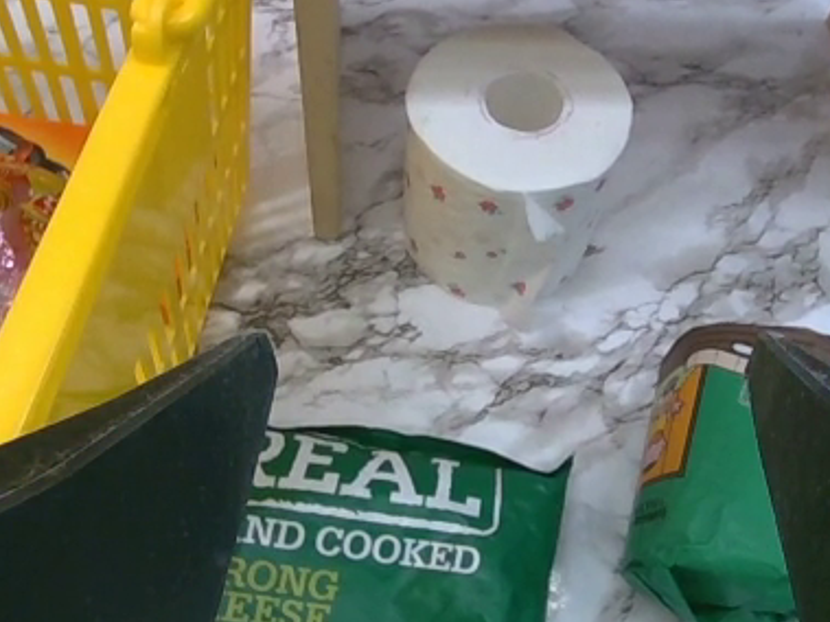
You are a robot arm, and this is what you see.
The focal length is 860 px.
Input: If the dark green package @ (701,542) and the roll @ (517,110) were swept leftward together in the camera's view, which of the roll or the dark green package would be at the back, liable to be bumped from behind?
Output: the dark green package
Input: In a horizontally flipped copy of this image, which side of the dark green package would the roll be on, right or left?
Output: right
